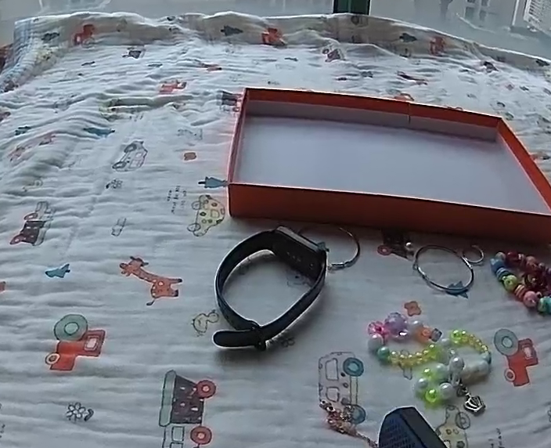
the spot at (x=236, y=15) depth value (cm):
68.4
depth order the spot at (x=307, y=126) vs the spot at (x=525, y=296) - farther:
spot at (x=307, y=126)
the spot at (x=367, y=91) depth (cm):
59.3
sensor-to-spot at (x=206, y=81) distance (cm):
57.4
